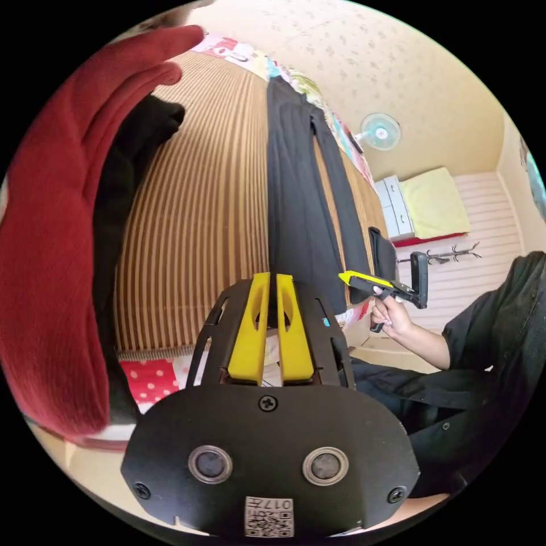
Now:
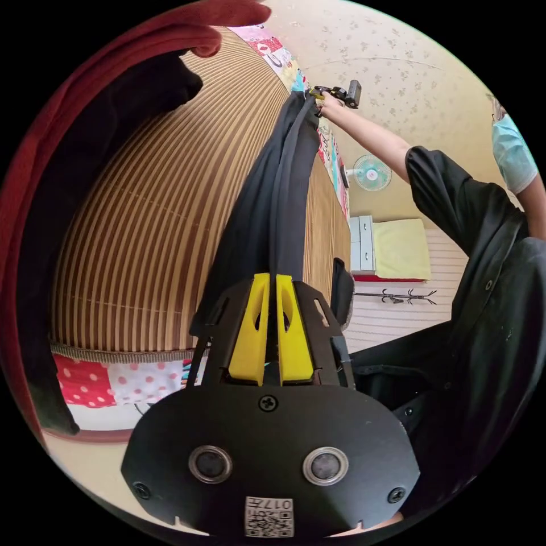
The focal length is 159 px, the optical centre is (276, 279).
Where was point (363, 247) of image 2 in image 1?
[397, 210]
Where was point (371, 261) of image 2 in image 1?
[408, 223]
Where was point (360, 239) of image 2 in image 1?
[392, 202]
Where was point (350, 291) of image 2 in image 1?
[393, 259]
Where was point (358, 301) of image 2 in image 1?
[403, 268]
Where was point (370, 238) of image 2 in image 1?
[401, 198]
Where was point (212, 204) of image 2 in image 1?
[235, 206]
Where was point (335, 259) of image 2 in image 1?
[370, 229]
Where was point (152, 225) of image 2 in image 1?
[188, 237]
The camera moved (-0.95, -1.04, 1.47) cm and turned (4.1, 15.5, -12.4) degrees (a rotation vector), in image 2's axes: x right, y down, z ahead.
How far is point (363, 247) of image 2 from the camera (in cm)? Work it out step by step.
Same point in image 1: (397, 210)
Lens distortion: too large to triangulate
Depth ~ 200.1 cm
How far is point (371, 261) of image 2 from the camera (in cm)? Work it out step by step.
Same point in image 1: (408, 223)
Lens distortion: too large to triangulate
Depth ~ 192.7 cm
